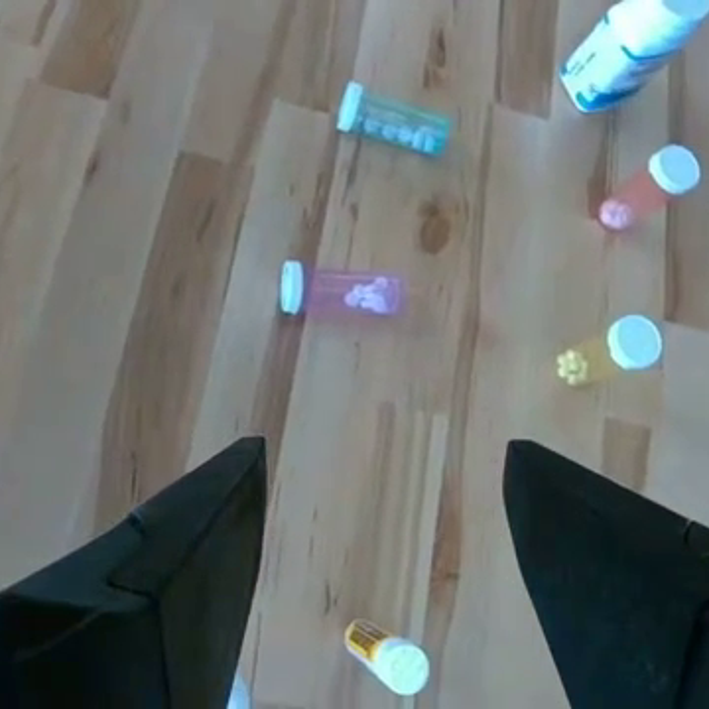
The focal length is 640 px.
> Would a straight-line move of 20 cm from the gripper's fingertips be enough to reach the teal bottle at x=392, y=121?
No
> In the camera view, which horizontal direction from the gripper is the pink bottle at x=339, y=296 in?
Left
> Along the gripper's pointing axis, does a displacement of 60 cm bring the fingertips beyond the plane level with the pink bottle at x=339, y=296?
Yes
> The teal bottle at x=392, y=121 won't move. To reach it, does the pink bottle at x=339, y=296 go up or down in the image?
Up
